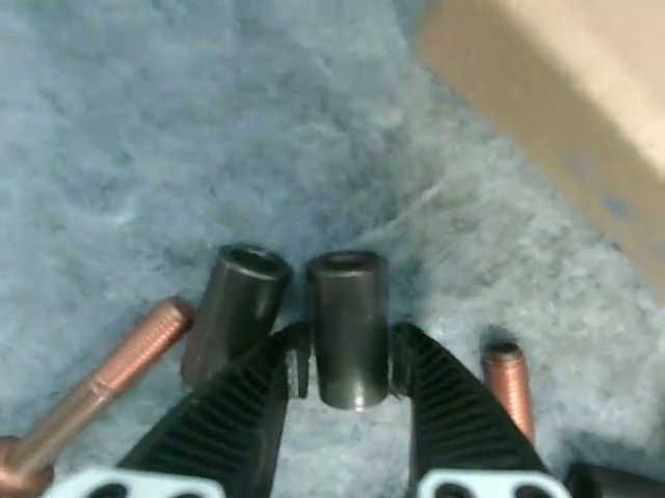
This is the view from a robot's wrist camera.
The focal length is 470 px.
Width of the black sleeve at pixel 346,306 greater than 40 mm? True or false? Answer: False
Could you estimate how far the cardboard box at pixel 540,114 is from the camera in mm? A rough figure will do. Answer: About 75 mm.
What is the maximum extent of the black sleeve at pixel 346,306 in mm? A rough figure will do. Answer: 38 mm.
